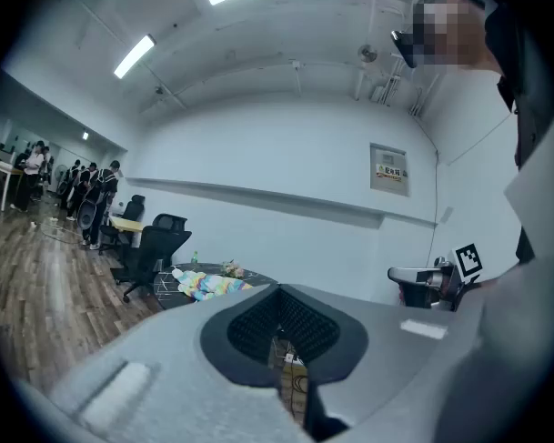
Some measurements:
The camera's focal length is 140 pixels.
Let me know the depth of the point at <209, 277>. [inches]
25.8 in

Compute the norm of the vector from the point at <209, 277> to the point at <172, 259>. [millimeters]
1534 mm

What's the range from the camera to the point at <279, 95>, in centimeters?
154.4 cm

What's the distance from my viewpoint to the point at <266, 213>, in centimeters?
147.0 cm

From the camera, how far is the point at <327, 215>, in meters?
1.337 m

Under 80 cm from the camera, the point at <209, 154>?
no

